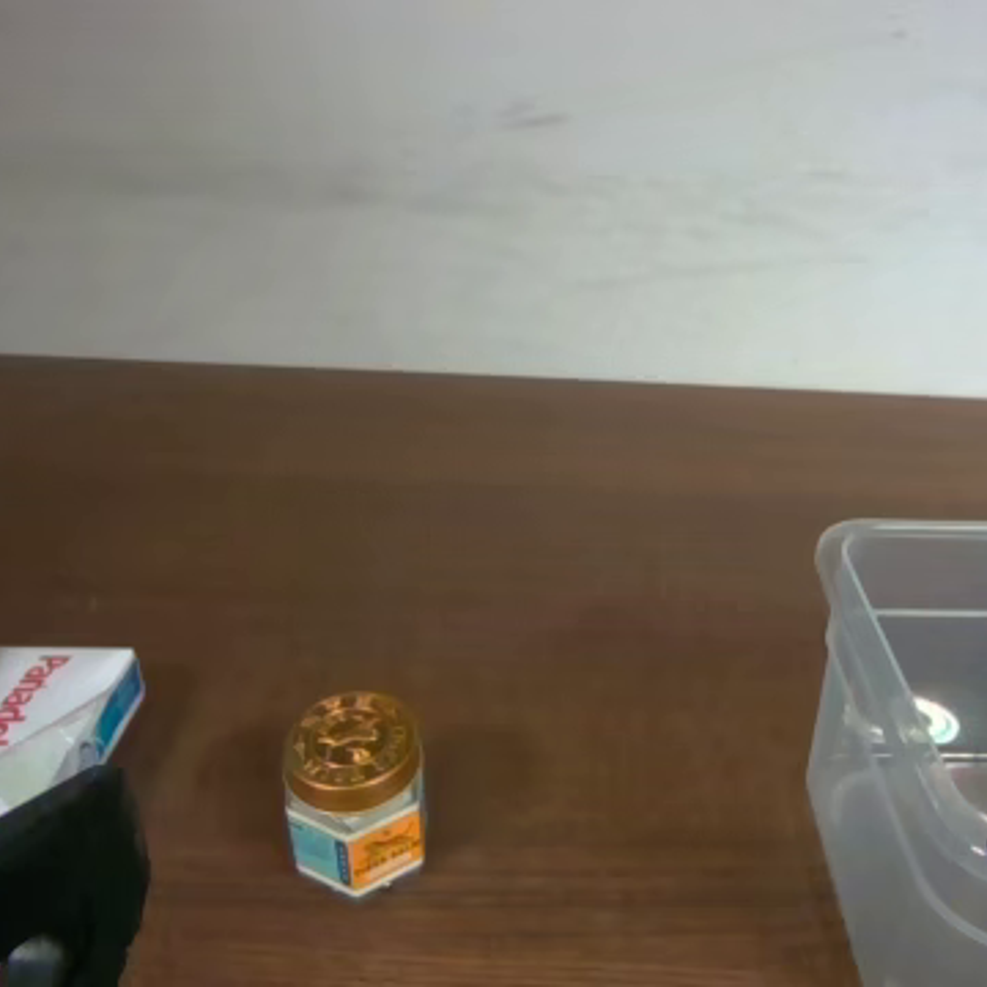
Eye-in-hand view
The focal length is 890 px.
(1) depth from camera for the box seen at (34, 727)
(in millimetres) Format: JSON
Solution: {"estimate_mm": 282}
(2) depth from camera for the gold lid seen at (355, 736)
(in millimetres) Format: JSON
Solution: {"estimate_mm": 262}
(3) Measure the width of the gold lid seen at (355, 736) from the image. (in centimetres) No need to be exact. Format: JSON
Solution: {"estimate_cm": 4}
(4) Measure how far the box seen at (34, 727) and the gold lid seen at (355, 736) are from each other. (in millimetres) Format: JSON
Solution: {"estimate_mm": 110}
